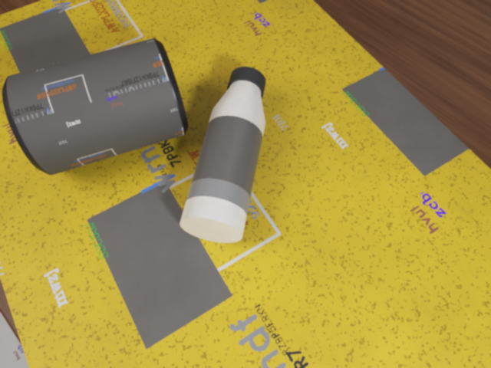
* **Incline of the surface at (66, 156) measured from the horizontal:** 86 deg
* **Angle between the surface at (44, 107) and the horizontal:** 29 deg
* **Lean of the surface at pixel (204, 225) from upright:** 0 deg
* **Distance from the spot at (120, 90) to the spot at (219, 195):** 95 mm
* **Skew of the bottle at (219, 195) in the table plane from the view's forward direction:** 11 deg
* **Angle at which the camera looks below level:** 62 deg
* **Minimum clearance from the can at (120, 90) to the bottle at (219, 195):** 14 mm
